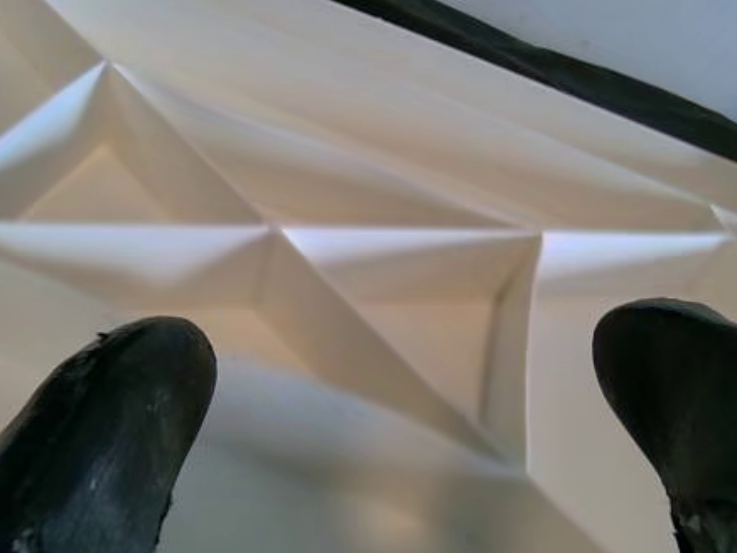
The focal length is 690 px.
**What is the distance between the point at (301,321) and the point at (36,123), measured point to point in centimetres? Reply in plain English.**
Going straight from the point at (301,321) to the point at (36,123) covers 10.4 centimetres.

**For the point at (301,321) and the point at (152,489), whose distance to the camera is larger? Reply in plain English.**
Between the point at (152,489) and the point at (301,321), the one that lies farther from the camera is the point at (301,321).

**From the camera, how far is the point at (123,488) in centimetres? Reply in plain English.**
In camera coordinates, the point at (123,488) has a depth of 7.0 centimetres.

**For this image, determine the depth of the point at (449,449). Give it in centimetres. Reply in plain English.**
In this image, the depth of the point at (449,449) is roughly 16.2 centimetres.

**Distance of the point at (145,102) from the lens in centimetres? Reply in plain English.**
Seen from the camera, the point at (145,102) lies at a depth of 22.5 centimetres.

**What's the length of the vector from the point at (145,102) to the point at (123,488) in centimetres? Reply in plain English.**
The real-world distance between the point at (145,102) and the point at (123,488) is approximately 18.1 centimetres.

**How far is the point at (516,252) from me, looking through this camera in centimetres? Reply in plain English.**
Judging by eye, the point at (516,252) is 21.4 centimetres from the camera.

**Find the distance between the point at (36,123) and the camera. Give it in centimetres. Reply in plain English.**
The z-distance from the camera to the point at (36,123) is 20.6 centimetres.

